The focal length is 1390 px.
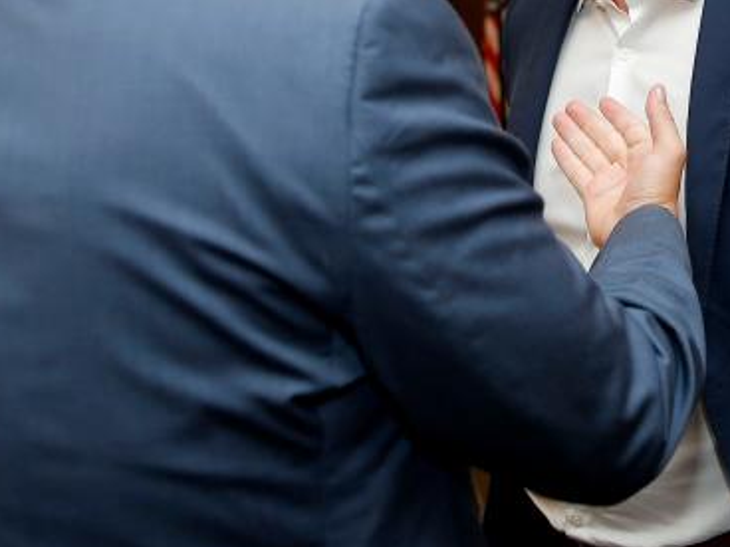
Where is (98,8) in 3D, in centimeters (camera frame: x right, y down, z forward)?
(-17, -17, 89)

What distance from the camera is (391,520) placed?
982 mm

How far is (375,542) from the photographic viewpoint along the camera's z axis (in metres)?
0.96

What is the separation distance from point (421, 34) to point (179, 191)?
0.59 feet

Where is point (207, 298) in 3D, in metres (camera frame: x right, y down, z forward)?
(-0.10, 0.01, 0.88)

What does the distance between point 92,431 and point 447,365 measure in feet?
0.74

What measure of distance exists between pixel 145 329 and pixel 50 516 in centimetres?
14

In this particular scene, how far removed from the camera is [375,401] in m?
0.96

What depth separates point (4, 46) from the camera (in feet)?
2.98

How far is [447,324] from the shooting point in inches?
34.0

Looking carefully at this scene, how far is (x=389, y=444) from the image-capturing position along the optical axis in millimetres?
973

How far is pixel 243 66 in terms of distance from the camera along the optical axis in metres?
0.86

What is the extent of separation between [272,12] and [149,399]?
0.83 feet

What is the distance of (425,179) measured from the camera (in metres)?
0.86

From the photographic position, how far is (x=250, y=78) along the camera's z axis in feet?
2.82

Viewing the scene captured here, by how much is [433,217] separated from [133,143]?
0.19 m

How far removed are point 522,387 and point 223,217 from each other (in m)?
0.22

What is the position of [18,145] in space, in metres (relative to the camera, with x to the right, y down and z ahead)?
(-0.21, -0.08, 0.89)
